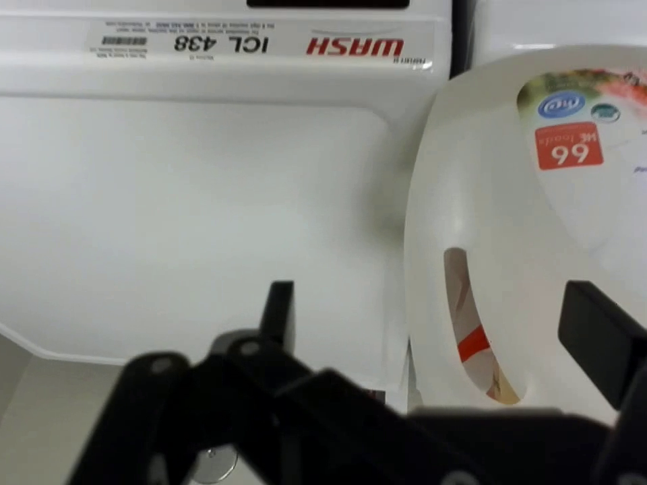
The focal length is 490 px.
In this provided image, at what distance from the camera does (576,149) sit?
232 mm

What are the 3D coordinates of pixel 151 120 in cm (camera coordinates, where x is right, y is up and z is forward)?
(-12.6, 9.0, 36.8)

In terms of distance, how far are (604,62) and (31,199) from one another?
490 millimetres

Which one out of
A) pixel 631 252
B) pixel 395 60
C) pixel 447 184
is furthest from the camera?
pixel 395 60

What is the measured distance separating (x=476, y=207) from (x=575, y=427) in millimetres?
177

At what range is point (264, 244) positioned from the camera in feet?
1.622

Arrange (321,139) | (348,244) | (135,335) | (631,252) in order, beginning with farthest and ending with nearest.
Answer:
1. (135,335)
2. (348,244)
3. (321,139)
4. (631,252)

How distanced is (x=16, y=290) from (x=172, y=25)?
521 millimetres

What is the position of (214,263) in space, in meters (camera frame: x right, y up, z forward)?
(-0.119, -0.023, 0.544)

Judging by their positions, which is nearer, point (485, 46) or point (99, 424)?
point (99, 424)

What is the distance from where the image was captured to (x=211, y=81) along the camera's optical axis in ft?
1.075

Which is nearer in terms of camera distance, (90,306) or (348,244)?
(348,244)

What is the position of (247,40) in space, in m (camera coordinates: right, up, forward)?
(-0.049, 0.130, 0.319)

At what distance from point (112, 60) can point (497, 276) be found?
0.276 meters

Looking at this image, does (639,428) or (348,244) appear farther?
(348,244)

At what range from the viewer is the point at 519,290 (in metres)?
0.225

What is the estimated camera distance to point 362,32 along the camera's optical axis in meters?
0.311

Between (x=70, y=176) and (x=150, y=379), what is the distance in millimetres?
400

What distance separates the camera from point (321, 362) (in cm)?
76.3

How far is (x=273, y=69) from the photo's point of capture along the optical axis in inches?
12.42

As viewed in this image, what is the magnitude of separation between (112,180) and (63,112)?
0.078 metres

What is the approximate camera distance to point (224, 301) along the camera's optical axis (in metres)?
0.622

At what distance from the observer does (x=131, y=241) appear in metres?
0.529
